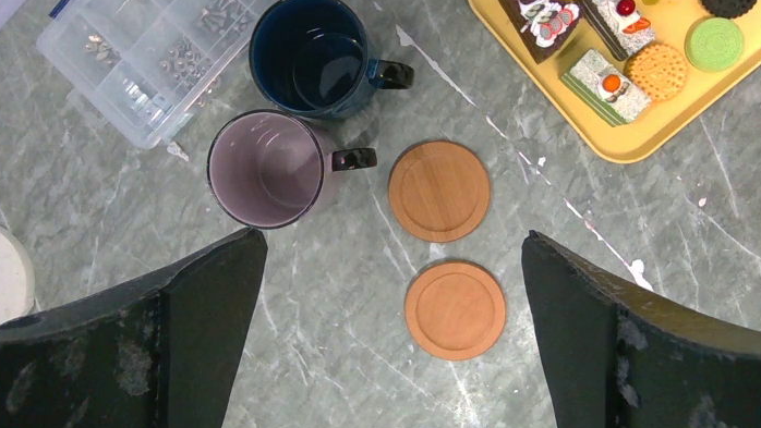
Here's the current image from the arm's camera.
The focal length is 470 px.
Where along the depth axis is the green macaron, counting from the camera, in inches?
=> 15
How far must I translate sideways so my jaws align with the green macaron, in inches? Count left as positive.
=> -10
